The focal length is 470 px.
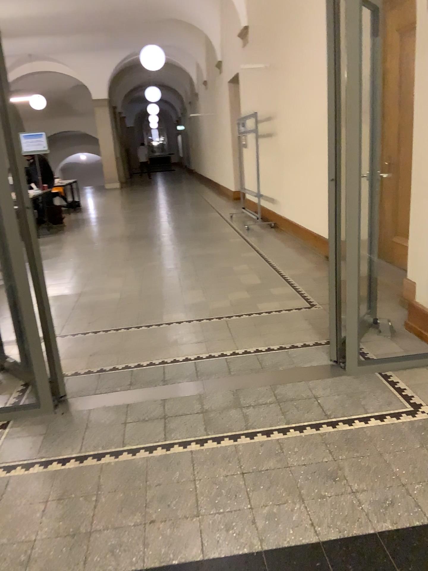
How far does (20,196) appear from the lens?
2.41 m

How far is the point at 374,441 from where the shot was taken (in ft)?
6.95

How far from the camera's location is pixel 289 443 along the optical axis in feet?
7.07

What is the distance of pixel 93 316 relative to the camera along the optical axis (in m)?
4.04

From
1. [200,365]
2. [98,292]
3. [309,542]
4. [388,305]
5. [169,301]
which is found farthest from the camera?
[98,292]

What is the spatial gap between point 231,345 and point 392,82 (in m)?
3.01

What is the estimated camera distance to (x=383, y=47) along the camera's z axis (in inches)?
169

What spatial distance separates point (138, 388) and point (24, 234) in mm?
1070

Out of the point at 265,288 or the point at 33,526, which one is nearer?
the point at 33,526

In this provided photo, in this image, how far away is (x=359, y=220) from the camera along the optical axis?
8.21ft

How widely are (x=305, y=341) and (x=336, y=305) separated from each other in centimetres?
63

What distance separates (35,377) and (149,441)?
77cm

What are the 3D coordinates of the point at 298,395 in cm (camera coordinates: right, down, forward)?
(46, 62, 256)

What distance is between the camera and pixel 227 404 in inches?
99.8

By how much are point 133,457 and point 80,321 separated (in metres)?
2.01

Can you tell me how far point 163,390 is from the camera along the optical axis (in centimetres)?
272

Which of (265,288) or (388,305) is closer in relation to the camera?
(388,305)

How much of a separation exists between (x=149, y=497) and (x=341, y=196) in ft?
5.57

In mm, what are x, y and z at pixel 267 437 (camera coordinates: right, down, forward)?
(254, 737, 2215)

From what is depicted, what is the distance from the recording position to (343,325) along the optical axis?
2.66m

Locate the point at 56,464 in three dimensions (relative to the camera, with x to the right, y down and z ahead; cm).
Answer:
(-71, 83, 214)

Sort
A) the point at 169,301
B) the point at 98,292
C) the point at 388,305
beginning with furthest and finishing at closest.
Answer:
1. the point at 98,292
2. the point at 169,301
3. the point at 388,305

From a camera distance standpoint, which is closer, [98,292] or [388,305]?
[388,305]
